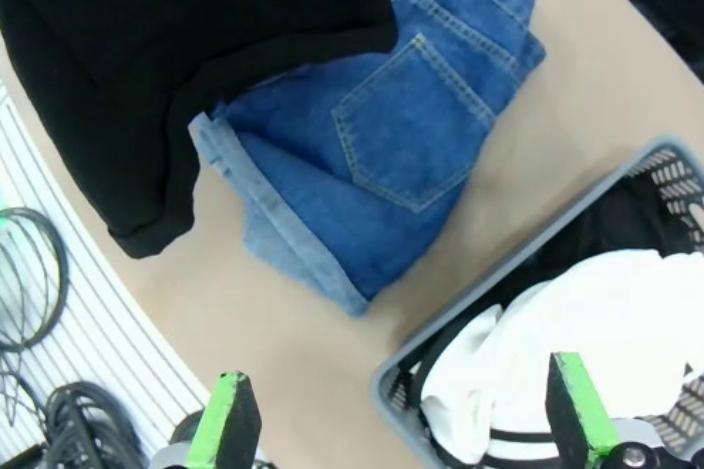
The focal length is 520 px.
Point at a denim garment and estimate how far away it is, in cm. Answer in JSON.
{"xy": [347, 157], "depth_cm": 44.2}
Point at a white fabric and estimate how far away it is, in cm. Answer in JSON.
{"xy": [644, 317], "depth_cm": 34.0}
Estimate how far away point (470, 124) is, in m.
0.44
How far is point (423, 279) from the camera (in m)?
0.48
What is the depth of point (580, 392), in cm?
11.4
